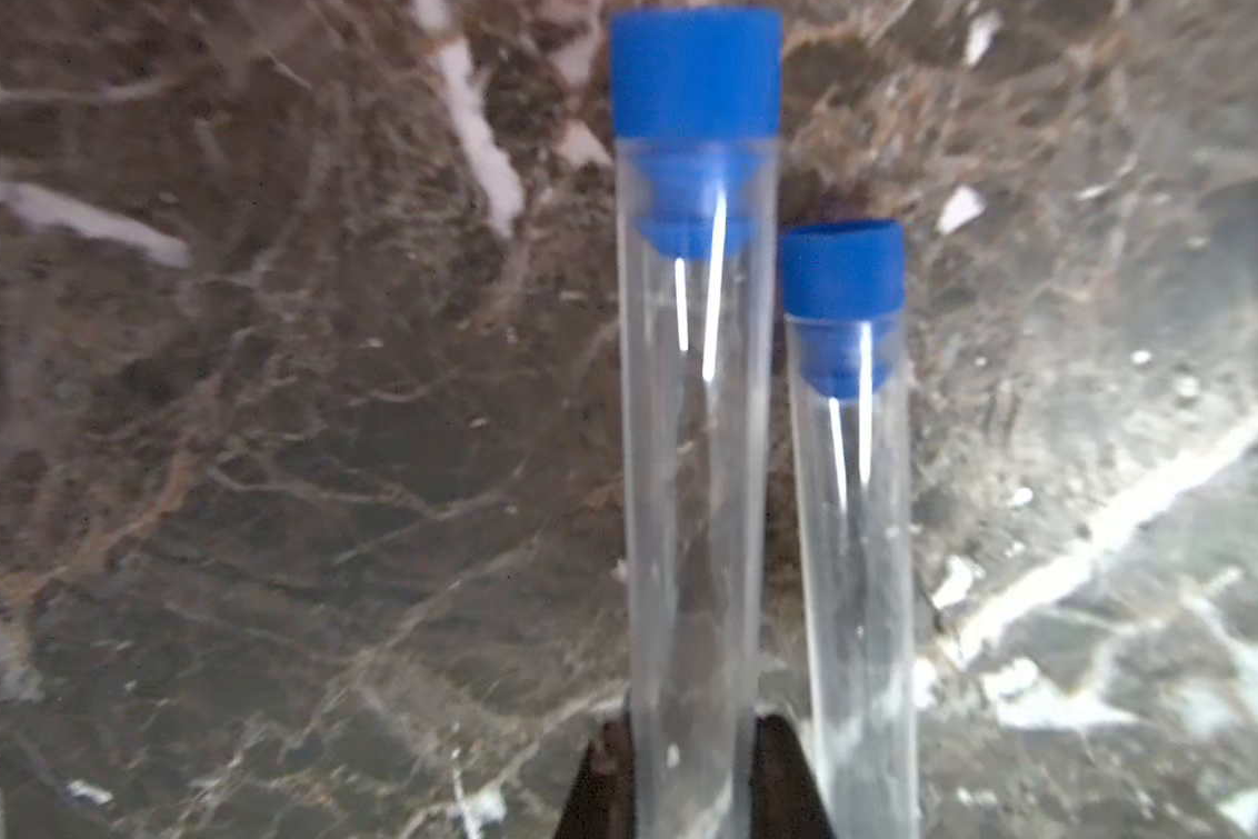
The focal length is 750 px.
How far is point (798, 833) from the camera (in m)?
0.074
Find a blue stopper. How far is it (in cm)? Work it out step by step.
Pixel: (846, 259)
Opposite edges: (841, 222), (848, 398)
Apparent span = sqrt((848 - 841)^2 + (398 - 222)^2) = 176 px
Physical span ≈ 2.2 cm
Depth = focal length * physical span / apparent span = 750 * 2.2 / 176 = 9.4 cm
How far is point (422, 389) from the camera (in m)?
0.117
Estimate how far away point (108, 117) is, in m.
0.116
